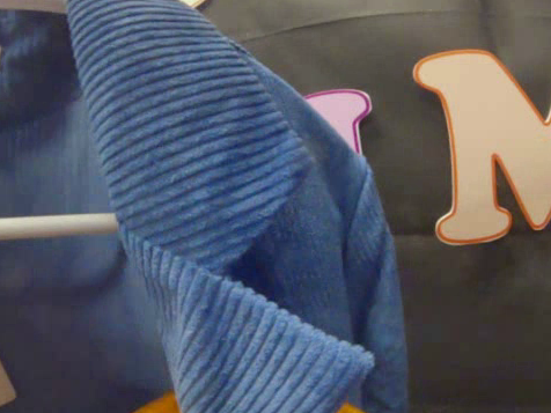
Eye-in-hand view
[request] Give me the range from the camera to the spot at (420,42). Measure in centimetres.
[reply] It's 44.4cm away.
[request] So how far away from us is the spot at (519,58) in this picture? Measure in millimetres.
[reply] Looks like 397mm.
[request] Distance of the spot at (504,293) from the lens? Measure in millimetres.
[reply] Somewhere near 433mm.
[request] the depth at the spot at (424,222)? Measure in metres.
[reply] It's about 0.472m away.
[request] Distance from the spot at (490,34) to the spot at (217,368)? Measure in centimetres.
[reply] Roughly 56.8cm in a straight line.
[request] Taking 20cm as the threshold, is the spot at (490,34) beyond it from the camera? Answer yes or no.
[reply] yes
